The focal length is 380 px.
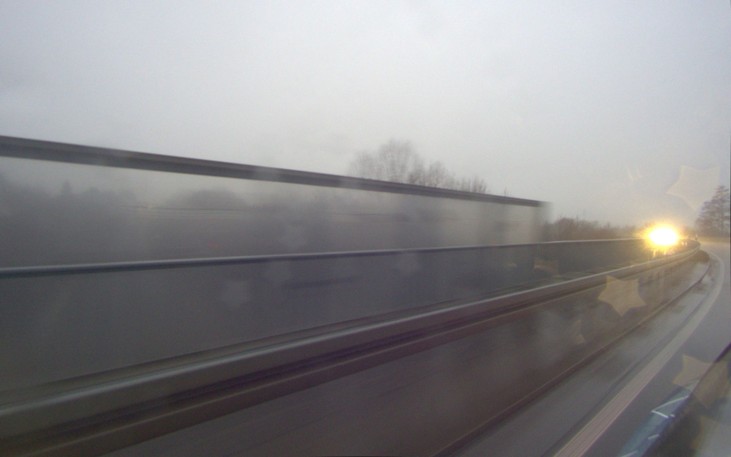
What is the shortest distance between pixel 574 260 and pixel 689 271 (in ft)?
23.6

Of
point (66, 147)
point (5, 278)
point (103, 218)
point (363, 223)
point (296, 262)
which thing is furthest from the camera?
point (363, 223)

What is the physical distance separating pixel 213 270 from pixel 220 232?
36 cm

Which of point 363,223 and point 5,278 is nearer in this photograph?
point 5,278

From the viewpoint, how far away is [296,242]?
383 centimetres

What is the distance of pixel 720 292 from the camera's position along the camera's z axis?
9033 millimetres

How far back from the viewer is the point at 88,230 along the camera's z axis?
2.79 metres

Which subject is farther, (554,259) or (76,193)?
(554,259)

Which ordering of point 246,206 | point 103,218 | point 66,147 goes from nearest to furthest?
point 66,147
point 103,218
point 246,206

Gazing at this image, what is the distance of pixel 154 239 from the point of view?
121 inches

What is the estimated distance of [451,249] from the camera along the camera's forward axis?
5.47 metres

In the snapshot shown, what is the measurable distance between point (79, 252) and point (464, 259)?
15.7 ft

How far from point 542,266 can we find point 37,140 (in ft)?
26.5

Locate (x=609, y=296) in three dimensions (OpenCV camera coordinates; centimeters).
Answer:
(495, 138, 752)

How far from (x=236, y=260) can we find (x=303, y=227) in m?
0.82

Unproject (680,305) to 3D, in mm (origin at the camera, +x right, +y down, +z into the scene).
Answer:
(6110, 1508, 7227)

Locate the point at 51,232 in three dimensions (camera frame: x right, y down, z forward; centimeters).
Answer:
(-214, 6, 262)

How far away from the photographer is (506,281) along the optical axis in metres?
6.57

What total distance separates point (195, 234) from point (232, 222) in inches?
14.3

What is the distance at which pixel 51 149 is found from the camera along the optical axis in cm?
259

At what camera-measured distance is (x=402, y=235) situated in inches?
195

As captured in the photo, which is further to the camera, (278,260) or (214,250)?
(278,260)

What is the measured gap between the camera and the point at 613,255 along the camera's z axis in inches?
433
